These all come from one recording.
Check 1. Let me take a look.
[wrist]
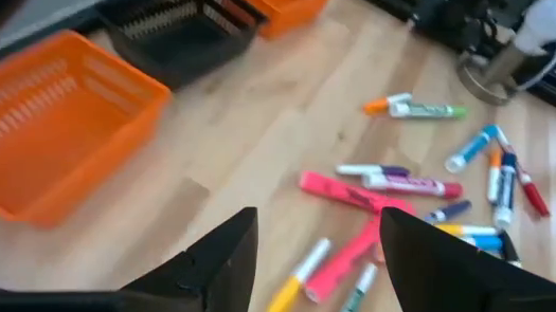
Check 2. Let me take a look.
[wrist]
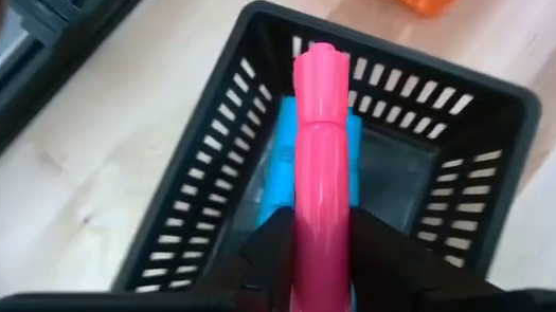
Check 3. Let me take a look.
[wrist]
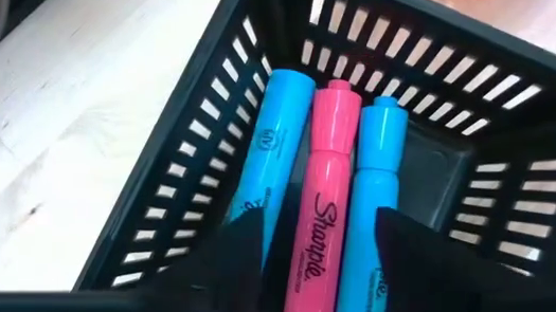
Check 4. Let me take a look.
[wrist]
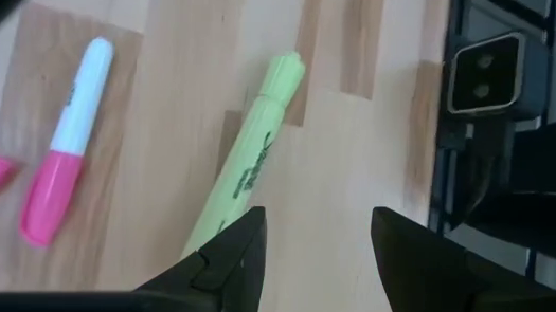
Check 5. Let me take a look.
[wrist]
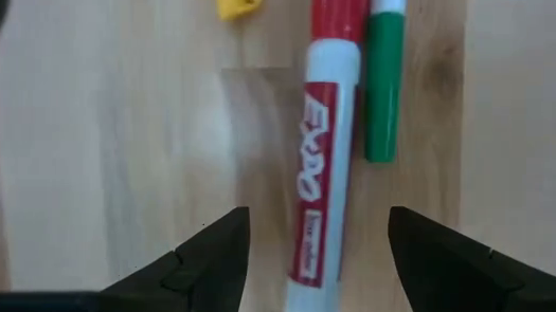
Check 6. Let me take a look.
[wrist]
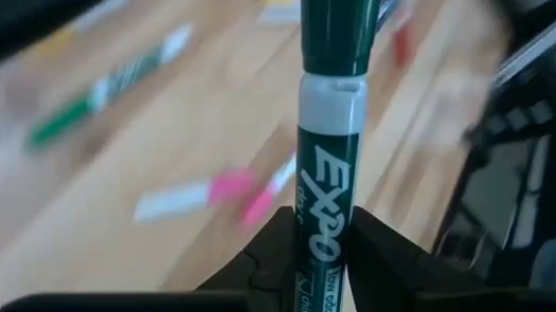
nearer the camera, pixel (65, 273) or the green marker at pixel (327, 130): The green marker at pixel (327, 130).
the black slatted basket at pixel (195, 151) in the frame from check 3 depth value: 4.3 in.
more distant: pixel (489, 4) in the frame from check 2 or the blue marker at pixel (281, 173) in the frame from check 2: Pixel (489, 4) in the frame from check 2.
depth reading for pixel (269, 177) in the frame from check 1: 13.6 in.
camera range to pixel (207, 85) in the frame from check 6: 10.9 in.
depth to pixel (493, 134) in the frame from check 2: 5.0 in.
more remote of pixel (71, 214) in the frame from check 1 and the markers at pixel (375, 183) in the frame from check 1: The markers at pixel (375, 183) in the frame from check 1.
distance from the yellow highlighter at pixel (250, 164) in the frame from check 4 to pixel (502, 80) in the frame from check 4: 5.9 in.
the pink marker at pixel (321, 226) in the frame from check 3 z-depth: 4.4 in.
